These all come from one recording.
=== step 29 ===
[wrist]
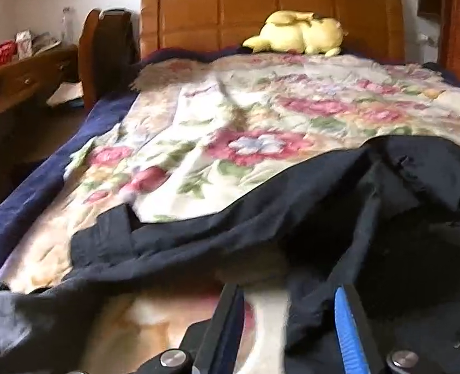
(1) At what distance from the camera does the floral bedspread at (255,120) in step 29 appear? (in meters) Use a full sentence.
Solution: From where the picture was taken, the floral bedspread at (255,120) in step 29 is about 0.76m away.
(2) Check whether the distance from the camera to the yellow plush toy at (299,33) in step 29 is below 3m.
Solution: Yes
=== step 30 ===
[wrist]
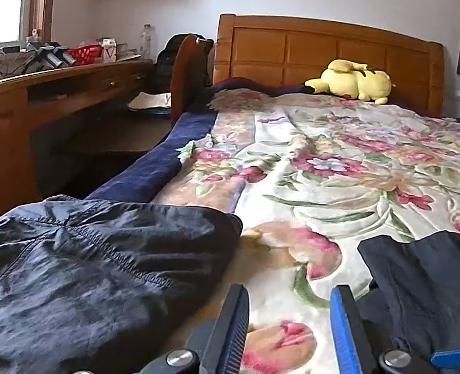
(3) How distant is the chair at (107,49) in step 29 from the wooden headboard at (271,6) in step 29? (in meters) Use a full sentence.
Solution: The estimated distance from the chair at (107,49) in step 29 to the wooden headboard at (271,6) in step 29 is 0.88m.
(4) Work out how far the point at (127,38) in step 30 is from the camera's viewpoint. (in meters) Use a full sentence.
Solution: The camera is separated from the point at (127,38) in step 30 by 1.95m.
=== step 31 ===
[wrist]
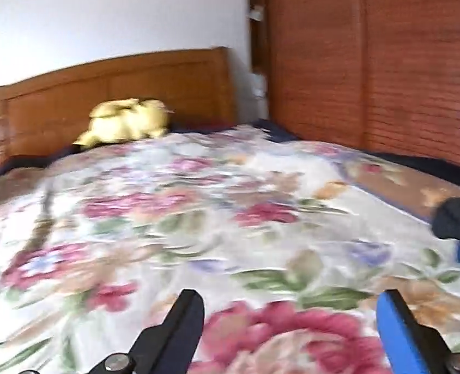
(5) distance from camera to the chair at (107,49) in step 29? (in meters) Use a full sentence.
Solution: The chair at (107,49) in step 29 lies at roughly 1.13m from the camera.
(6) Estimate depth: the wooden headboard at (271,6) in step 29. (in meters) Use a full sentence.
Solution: The distance between the lens and the wooden headboard at (271,6) in step 29 is 1.55m.
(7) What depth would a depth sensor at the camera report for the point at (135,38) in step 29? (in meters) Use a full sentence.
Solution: The point at (135,38) in step 29 has a depth from the camera of 1.62m.
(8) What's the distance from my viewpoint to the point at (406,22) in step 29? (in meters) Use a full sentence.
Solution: The picture puts the point at (406,22) in step 29 at a depth of 1.63m.
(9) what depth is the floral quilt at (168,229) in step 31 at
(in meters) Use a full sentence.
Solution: Relative to the camera, the floral quilt at (168,229) in step 31 sits at a depth of 0.72m.
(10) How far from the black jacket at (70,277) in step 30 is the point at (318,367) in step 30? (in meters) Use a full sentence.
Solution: The real-world distance between the point at (318,367) in step 30 and the black jacket at (70,277) in step 30 is approximately 0.24m.
